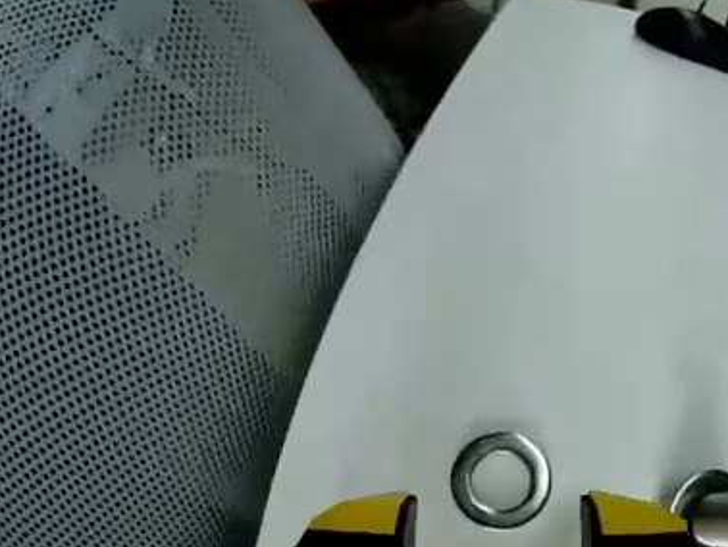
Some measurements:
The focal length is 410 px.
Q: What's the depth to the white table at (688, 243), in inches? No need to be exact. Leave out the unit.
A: 6
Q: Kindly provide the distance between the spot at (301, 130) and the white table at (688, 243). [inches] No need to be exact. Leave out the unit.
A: 8
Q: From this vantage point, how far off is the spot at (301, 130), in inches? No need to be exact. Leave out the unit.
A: 7
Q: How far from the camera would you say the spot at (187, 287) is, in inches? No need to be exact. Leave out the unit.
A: 6
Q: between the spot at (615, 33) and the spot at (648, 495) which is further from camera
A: spot at (615, 33)
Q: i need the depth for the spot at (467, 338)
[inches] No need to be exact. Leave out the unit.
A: 6
